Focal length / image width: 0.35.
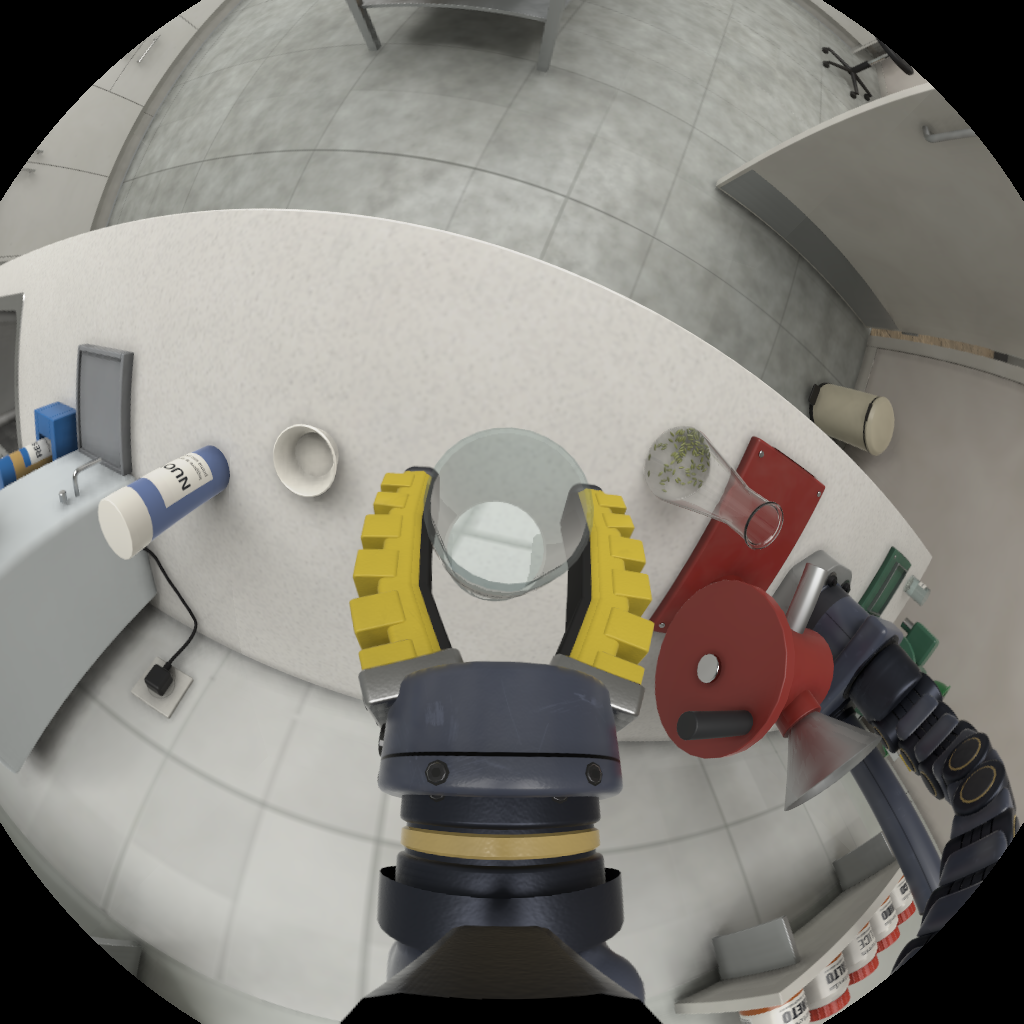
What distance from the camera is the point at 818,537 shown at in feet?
1.313

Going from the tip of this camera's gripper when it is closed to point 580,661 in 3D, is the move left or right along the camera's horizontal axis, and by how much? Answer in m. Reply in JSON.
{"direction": "right", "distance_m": 0.018}

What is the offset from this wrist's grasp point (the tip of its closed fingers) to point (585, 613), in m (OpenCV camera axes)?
(0.021, 0.021, -0.036)

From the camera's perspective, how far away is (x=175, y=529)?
34.6cm

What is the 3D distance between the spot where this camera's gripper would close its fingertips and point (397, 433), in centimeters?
23.7

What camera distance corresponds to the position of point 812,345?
1092 mm

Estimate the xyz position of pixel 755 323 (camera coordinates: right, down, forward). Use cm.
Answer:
(96.9, -75.0, 106.9)

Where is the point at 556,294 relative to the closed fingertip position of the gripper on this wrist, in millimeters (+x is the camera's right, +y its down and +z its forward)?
(42, -195, 153)

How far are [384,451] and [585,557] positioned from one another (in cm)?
27.6

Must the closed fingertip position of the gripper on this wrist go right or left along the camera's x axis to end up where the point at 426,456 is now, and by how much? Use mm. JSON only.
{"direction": "left", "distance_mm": 78}

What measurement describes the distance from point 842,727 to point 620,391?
376mm

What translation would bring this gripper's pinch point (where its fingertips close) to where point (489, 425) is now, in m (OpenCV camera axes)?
(-0.018, -0.083, 0.200)

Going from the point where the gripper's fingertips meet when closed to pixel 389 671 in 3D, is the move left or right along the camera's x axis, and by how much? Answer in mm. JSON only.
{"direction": "left", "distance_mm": 21}

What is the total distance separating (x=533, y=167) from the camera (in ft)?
2.723

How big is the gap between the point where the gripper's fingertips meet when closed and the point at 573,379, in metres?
0.231

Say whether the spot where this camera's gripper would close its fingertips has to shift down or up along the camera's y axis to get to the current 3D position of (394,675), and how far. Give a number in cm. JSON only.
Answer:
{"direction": "down", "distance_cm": 2.8}

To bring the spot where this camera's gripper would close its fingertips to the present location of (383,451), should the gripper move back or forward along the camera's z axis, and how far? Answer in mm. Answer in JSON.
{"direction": "forward", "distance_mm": 204}

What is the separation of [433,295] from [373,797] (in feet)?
1.907

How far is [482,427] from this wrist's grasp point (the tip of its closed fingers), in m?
0.218

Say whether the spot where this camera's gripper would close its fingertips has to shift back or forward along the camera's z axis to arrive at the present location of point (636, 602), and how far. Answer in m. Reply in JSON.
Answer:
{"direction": "back", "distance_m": 0.031}
